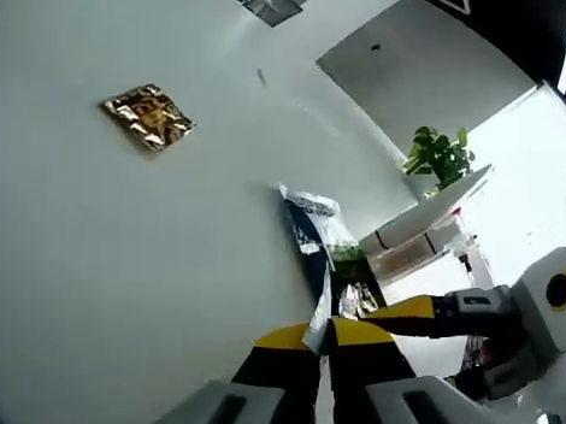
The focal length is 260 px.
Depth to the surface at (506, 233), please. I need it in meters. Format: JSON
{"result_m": 1.70}
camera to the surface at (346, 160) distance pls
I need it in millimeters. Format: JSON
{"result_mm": 461}
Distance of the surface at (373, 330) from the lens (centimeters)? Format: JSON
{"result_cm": 9}
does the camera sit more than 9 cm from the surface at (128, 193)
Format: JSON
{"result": true}
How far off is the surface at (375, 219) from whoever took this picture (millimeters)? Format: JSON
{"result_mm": 398}
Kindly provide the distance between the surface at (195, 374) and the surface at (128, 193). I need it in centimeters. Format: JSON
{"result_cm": 10}
